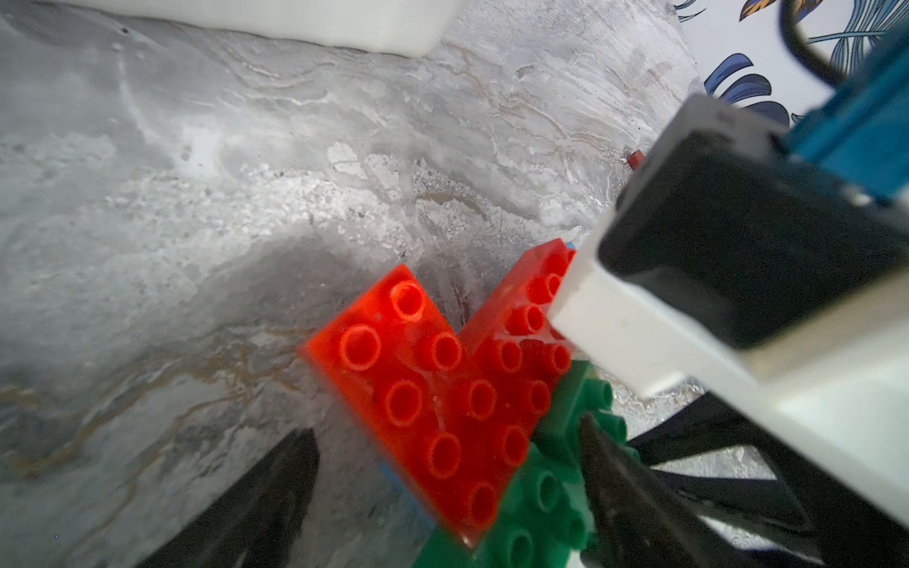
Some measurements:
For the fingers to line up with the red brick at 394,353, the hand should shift 0.014 meters to the left.
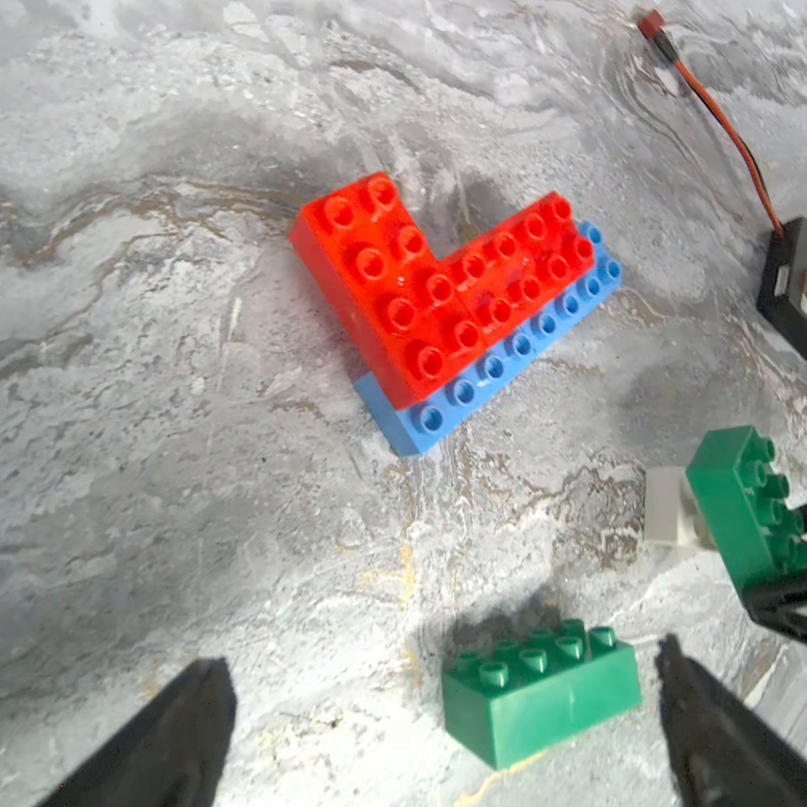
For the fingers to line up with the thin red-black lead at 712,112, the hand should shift 0.162 meters to the right.
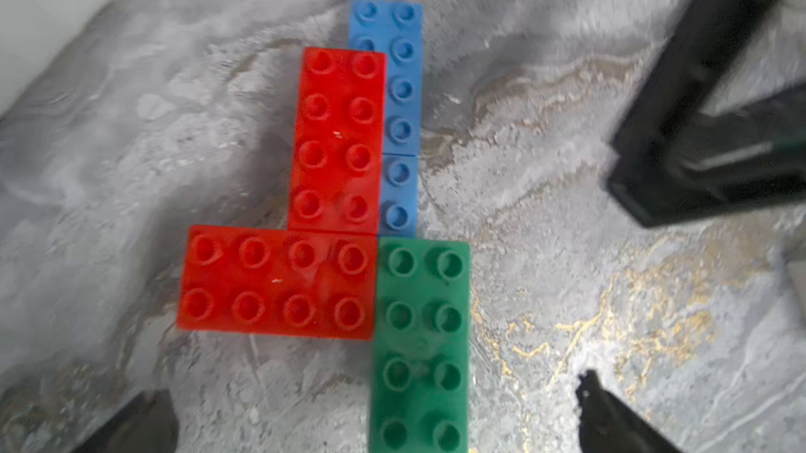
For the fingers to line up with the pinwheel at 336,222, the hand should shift 0.014 meters to the left.
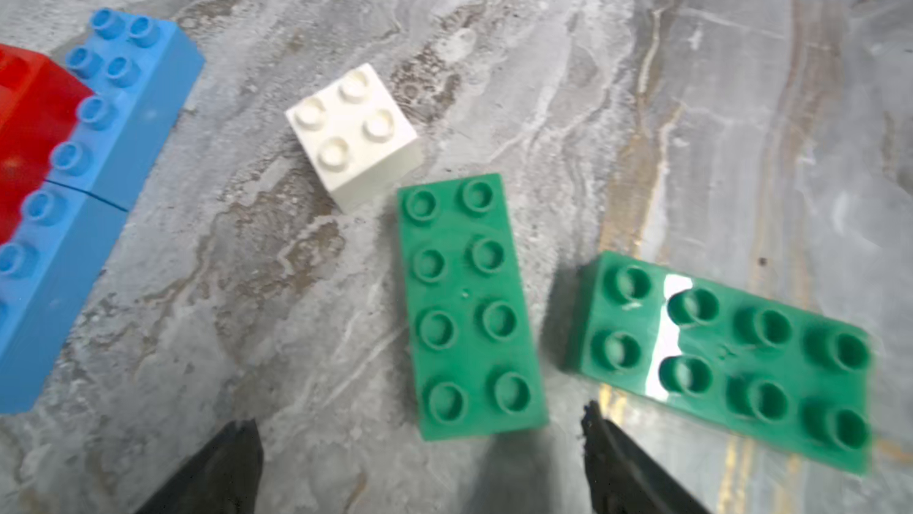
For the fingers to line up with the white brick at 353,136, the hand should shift 0.021 meters to the left.
